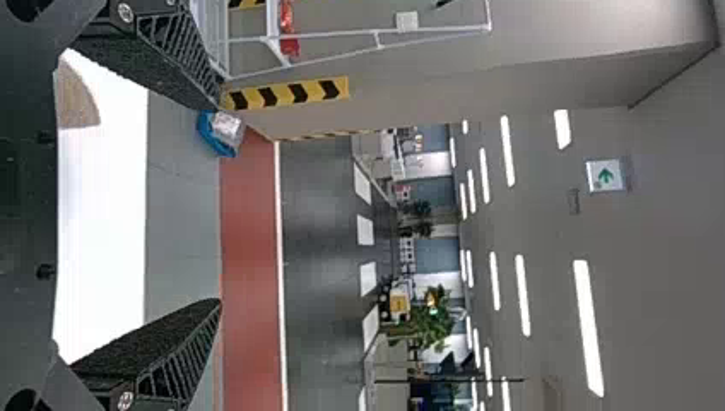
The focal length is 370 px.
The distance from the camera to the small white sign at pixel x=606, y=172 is 2.7 metres.
